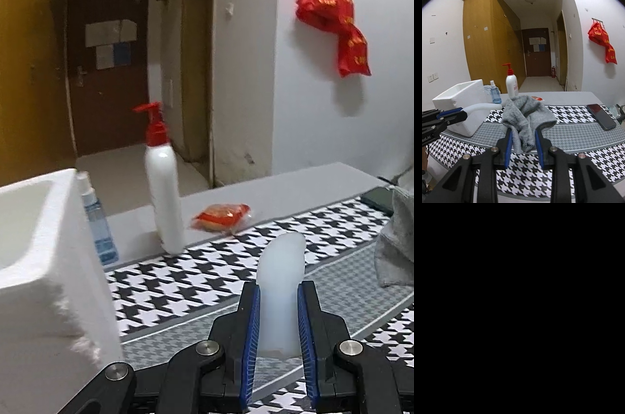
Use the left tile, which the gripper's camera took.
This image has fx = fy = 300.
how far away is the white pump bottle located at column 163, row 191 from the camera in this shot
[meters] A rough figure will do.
Approximately 0.37 meters.

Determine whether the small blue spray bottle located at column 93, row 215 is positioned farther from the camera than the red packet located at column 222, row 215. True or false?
False.

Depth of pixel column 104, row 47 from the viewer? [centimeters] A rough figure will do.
Approximately 317 centimeters.

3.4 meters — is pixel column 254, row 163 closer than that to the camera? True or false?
True.

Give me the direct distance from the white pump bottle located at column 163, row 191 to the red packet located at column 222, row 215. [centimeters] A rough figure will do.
Approximately 12 centimeters.

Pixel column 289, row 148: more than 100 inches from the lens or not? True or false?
False.

